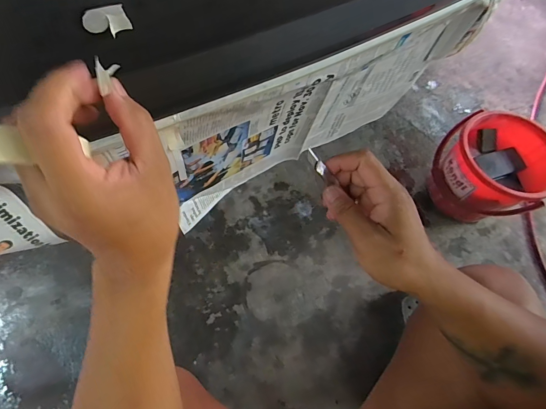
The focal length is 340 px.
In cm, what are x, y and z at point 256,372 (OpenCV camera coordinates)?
(-4.0, 39.4, 80.0)

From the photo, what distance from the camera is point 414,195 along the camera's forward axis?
3.506 ft

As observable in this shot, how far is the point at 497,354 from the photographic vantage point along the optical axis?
1.102 feet

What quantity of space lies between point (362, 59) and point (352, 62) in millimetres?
18

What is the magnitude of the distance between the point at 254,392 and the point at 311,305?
0.244m

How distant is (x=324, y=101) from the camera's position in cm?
53.6

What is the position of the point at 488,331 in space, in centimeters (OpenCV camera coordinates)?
(19.7, 11.7, 33.1)

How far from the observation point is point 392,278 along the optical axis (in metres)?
0.312

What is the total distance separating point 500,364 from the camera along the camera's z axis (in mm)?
338

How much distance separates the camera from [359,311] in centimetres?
87.6

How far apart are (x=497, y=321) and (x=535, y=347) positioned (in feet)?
0.131

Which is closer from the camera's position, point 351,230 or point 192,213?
point 351,230

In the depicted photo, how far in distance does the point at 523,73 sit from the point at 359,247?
1429 mm

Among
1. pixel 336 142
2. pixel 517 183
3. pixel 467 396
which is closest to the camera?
pixel 467 396

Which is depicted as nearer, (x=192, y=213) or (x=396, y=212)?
(x=396, y=212)

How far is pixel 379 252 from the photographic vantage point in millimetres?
306

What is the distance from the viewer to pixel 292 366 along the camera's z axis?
82.1cm

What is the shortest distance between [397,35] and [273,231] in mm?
608

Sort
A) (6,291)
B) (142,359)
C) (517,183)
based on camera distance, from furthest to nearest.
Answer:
(517,183), (6,291), (142,359)

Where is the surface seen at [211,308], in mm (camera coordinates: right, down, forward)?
(-156, 261, 848)

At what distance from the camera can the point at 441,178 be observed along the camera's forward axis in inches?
37.36

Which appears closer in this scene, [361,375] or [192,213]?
[192,213]

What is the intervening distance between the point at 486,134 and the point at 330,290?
0.577 meters
